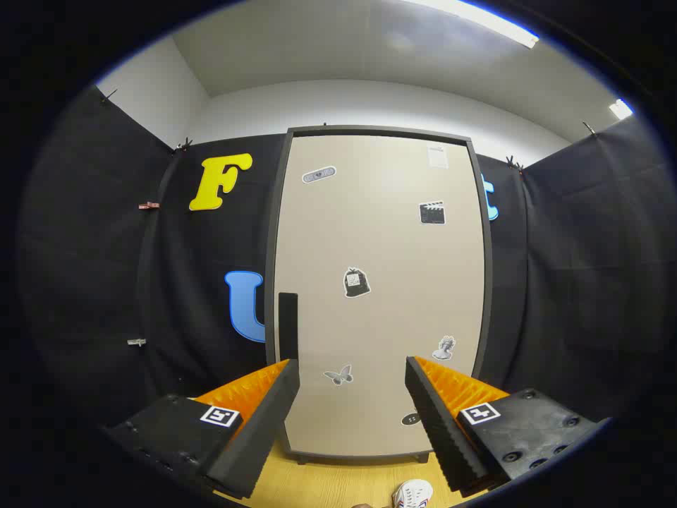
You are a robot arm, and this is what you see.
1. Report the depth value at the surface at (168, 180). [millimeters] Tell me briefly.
Somewhere near 858mm.
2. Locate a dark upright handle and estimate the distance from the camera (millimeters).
(288, 326), 345mm
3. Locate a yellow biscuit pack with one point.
No yellow biscuit pack in view, so I can't say.
